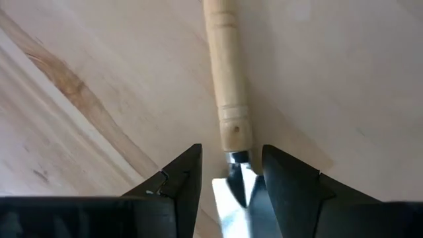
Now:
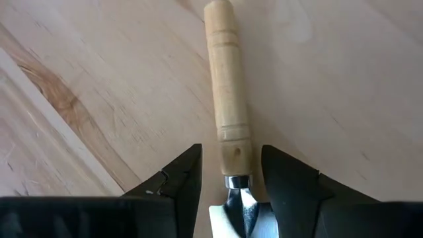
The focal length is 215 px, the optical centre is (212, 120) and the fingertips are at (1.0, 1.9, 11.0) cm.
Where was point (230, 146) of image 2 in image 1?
[230, 124]
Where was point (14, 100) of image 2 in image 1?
[24, 87]
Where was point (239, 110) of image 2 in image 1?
[238, 90]
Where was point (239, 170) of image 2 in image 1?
[239, 146]
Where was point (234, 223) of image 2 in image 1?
[236, 194]
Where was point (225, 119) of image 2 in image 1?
[224, 99]
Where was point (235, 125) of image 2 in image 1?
[234, 104]
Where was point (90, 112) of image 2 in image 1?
[97, 96]
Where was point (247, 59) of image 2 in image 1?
[245, 37]
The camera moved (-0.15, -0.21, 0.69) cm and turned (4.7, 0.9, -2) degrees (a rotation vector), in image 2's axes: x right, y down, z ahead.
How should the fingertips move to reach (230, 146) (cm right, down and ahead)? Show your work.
Match in image 1: (230, 124)
Lens distortion: small
With the camera's turn undone = (230, 124) rotated by (-4.7, -0.9, 2) degrees = (226, 142)
Shift in x = 226 − 230 = -4 px, too small to triangulate
Depth by eye ≈ 11.1 cm
Right of the camera = (x − centre x) × depth / focal length = (230 − 212) × 11.1 / 215 = 0.9 cm
Down from the camera = (y − centre y) × depth / focal length = (146 − 120) × 11.1 / 215 = 1.3 cm
Offset = (right, down, depth) − fingertips = (0.9, 1.3, 11.1) − (1.0, 1.9, 11.0) = (-0.1, -0.6, 0.1) cm
Is that point where the fingertips would close? yes
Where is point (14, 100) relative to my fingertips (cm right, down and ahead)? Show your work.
Match in image 1: (24, 87)
Lens distortion: small
With the camera's turn undone = (24, 87) rotated by (-4.7, -0.9, 2) degrees = (21, 98)
Shift in x = 21 − 14 = 7 px, too small to triangulate
Depth by eye ≈ 14.1 cm
Right of the camera ≈ -13.2 cm
Down from the camera ≈ -1.4 cm
Offset = (right, down, depth) − fingertips = (-13.2, -1.4, 14.1) − (1.0, 1.9, 11.0) = (-14.2, -3.3, 3.1) cm
Is that point where the fingertips would close? no
